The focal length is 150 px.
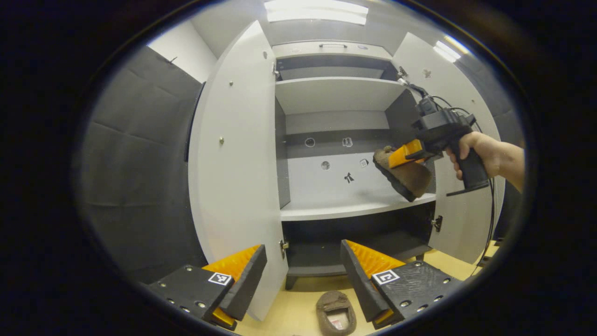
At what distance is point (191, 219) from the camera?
75.9 centimetres

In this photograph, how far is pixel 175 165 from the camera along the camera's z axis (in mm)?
720

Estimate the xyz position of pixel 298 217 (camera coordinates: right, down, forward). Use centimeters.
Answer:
(0.3, 14.7, 39.7)

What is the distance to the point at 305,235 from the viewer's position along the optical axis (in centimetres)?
63.0

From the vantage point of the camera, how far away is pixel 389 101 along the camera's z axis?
0.556 m

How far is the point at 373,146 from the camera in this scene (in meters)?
0.674

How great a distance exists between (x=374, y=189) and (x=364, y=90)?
20.59 inches

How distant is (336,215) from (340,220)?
282 mm

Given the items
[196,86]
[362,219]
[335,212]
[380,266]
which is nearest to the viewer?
[380,266]

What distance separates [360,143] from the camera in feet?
2.244

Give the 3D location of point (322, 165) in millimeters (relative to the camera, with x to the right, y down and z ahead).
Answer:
(118, -26, 704)

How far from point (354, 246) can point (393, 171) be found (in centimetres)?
36.9

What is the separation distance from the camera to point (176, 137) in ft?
2.409

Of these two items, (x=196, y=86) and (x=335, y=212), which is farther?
(x=196, y=86)

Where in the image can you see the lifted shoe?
(404,175)

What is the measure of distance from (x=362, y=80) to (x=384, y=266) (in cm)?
60.4

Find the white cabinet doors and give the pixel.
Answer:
(236, 153)

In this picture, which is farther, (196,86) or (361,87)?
(196,86)

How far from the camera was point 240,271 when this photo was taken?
0.082 metres
